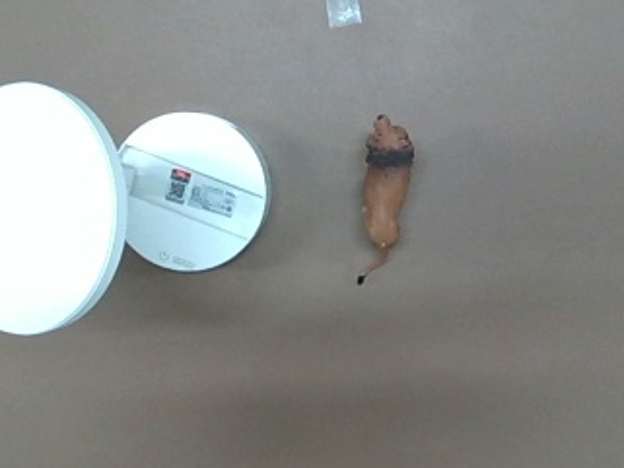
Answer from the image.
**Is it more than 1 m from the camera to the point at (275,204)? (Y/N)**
N

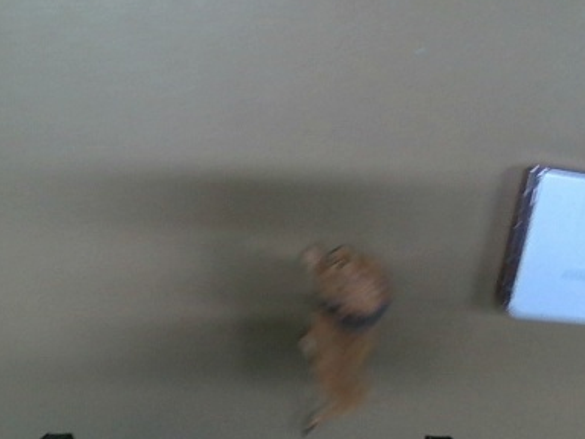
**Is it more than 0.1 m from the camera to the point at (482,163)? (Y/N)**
Y

